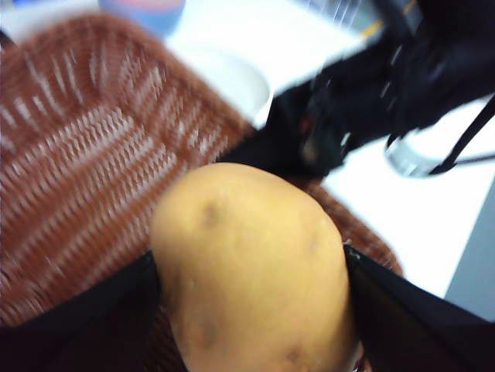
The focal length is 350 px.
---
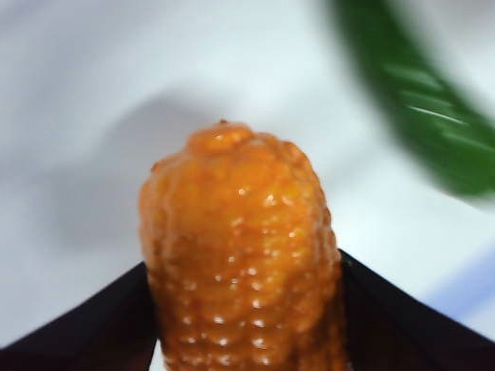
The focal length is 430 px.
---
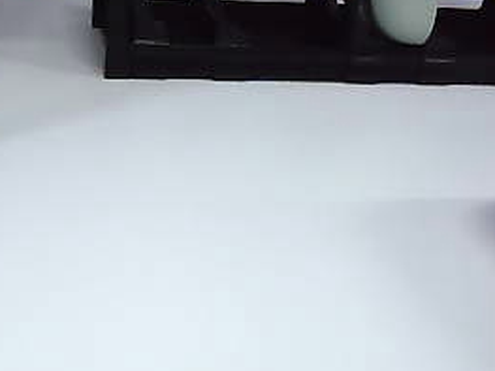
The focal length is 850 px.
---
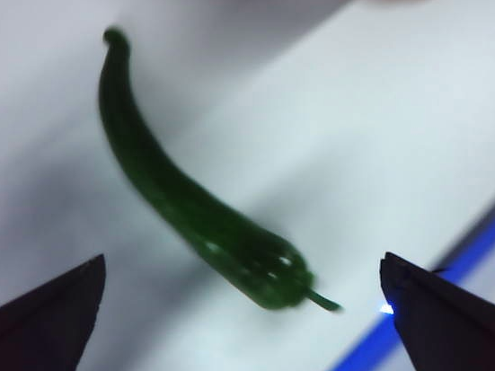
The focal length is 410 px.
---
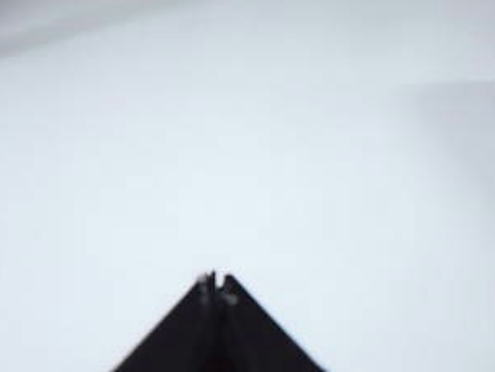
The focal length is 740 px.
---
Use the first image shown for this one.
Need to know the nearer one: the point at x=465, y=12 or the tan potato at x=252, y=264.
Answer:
the tan potato at x=252, y=264
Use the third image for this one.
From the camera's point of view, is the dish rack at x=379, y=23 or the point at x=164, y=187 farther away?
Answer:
the dish rack at x=379, y=23
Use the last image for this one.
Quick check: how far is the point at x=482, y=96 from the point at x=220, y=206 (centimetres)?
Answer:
18.9 cm
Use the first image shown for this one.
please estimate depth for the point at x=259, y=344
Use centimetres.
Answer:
9.2 cm
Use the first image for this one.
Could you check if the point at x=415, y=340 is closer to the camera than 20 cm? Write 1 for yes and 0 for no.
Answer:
1
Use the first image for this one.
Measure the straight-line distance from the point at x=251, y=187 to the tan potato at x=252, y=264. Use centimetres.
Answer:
2.5 cm
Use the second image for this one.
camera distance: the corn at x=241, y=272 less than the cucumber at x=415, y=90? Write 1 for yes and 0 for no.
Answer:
1
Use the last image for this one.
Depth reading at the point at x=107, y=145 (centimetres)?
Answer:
34.7 cm
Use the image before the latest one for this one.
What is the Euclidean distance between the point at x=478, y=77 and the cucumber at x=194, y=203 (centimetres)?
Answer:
19.9 cm
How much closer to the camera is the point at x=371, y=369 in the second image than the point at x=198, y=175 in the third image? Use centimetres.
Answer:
33.8 cm
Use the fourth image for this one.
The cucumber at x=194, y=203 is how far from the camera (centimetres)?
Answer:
19.0 cm
